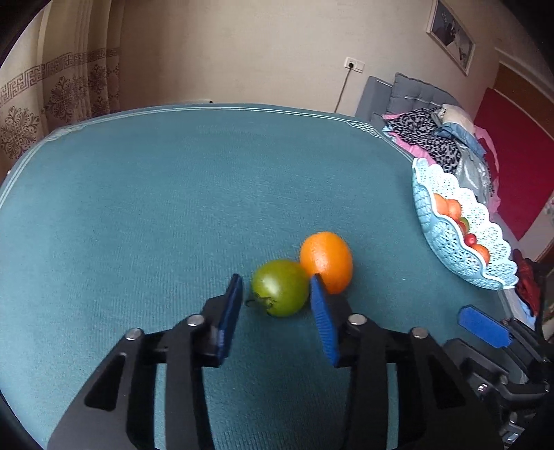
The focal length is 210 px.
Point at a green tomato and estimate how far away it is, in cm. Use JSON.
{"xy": [279, 283], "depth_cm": 11.3}
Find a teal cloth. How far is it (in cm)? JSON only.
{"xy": [130, 217], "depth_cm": 14.9}
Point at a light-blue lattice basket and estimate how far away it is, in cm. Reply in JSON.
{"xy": [443, 235], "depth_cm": 15.5}
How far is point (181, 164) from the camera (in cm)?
20.7
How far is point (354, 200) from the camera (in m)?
0.231
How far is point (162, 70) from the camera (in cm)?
85.1
